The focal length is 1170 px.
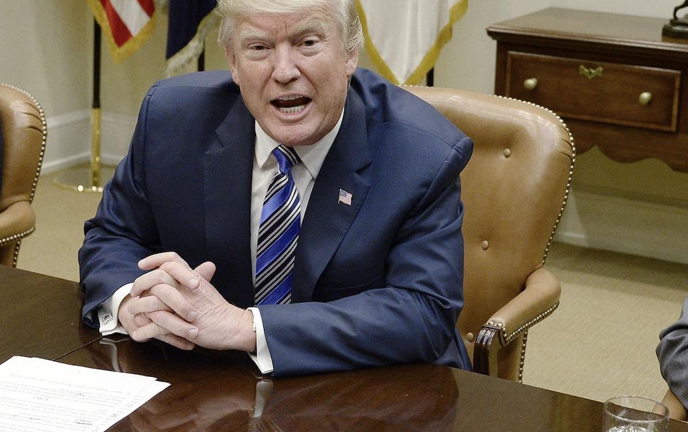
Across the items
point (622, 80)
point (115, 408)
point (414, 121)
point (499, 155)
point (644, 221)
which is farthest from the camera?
point (644, 221)

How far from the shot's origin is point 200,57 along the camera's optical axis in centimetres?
541

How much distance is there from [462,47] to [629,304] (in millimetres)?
1348

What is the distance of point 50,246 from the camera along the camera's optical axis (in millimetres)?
4733

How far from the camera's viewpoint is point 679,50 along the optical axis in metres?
3.82

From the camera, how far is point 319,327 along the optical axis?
1.75 metres

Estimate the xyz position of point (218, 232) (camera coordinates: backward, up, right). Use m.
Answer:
(-2.01, -0.03, -0.21)

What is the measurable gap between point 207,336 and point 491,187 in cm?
90

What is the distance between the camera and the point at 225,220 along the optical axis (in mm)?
2005

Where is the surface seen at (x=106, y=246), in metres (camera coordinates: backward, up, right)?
(-2.07, -0.05, -0.41)

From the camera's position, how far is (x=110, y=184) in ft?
7.08

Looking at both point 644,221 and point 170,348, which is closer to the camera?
point 170,348

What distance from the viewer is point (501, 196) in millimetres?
2439

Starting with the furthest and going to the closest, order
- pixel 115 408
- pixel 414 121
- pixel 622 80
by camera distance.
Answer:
pixel 622 80
pixel 414 121
pixel 115 408

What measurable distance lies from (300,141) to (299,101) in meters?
0.07

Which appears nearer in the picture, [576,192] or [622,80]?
[622,80]

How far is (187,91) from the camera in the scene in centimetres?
211

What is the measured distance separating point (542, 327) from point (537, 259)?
1681 millimetres

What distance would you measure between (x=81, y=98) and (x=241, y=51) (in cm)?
417

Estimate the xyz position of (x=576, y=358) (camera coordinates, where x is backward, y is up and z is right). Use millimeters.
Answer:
(-3785, -462, 754)

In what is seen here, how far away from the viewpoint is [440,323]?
6.17ft

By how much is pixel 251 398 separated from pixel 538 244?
94 cm

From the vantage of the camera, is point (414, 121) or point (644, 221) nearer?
point (414, 121)
